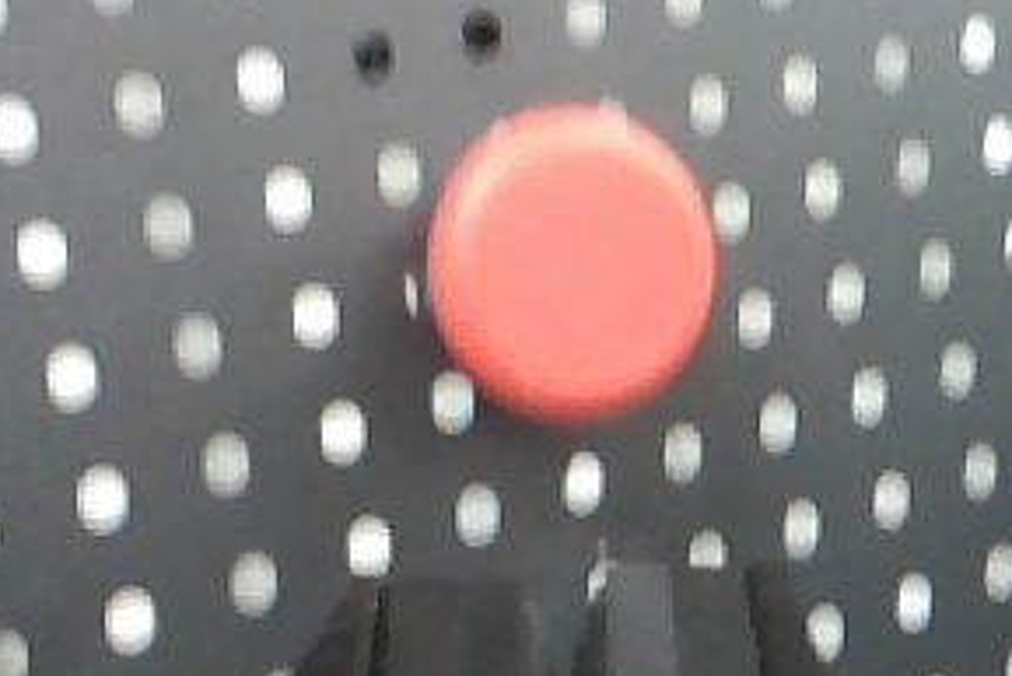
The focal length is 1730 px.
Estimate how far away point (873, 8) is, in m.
0.255
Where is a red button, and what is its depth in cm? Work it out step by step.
Pixel: (572, 246)
Edges: (572, 106), (572, 422)
Apparent size = 422 - 106 = 316 px
True size ≈ 4.0 cm
Distance from the camera = focal length * true size / apparent size = 1730 * 4.0 / 316 = 21.9 cm
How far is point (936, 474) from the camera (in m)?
0.258
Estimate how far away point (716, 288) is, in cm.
24.5
